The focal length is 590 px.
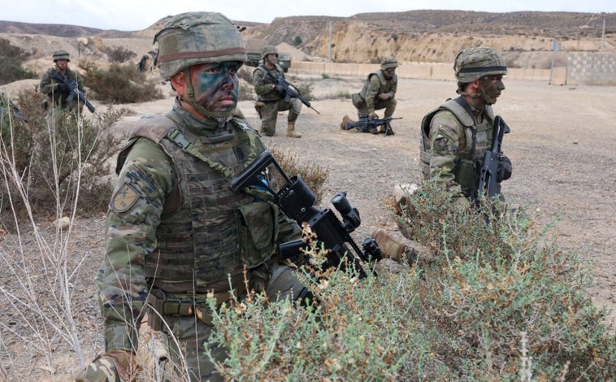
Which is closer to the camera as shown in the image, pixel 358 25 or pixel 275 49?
pixel 275 49

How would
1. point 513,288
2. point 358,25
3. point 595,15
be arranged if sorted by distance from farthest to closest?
point 595,15 > point 358,25 > point 513,288

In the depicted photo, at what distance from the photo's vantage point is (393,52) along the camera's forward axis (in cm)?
4988

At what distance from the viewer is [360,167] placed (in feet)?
26.5

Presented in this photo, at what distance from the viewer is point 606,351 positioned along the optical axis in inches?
70.0

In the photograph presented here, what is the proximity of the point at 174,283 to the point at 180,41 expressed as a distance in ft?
3.24

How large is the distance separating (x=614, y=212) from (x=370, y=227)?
265cm

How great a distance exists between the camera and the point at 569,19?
64.8 metres

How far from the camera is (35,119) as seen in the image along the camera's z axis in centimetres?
611

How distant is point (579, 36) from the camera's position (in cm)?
4875

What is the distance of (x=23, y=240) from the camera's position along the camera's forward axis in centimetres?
484

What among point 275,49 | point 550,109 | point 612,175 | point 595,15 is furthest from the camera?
point 595,15

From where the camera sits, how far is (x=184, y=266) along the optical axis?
240 cm

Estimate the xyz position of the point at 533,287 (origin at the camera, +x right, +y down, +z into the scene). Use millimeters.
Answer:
(659, 281, 1709)

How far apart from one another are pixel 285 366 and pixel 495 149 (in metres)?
3.15

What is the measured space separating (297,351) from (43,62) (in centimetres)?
2619

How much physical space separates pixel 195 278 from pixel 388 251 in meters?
2.32

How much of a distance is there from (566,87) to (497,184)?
20313 millimetres

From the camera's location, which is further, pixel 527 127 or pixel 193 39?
pixel 527 127

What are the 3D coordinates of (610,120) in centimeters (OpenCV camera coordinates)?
(694, -161, 1341)

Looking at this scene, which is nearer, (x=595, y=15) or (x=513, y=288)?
(x=513, y=288)

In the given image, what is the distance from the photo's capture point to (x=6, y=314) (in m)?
3.72

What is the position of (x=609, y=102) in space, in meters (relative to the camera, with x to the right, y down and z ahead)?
(8.51, -2.49, 16.50)
